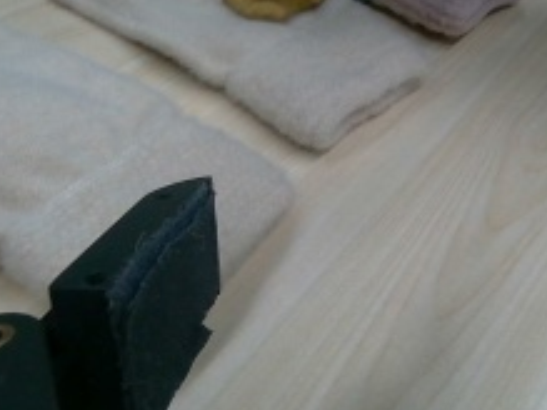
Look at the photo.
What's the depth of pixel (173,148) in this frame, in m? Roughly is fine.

Somewhere near 0.18 m.

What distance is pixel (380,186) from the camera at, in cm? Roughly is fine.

Close to 20 cm.

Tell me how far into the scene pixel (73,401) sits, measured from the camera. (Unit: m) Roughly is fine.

It's about 0.07 m away.

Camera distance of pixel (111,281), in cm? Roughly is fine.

Somewhere near 7 cm.

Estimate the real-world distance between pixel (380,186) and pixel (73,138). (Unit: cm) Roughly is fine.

Roughly 10 cm in a straight line.

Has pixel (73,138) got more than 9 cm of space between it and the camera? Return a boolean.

True

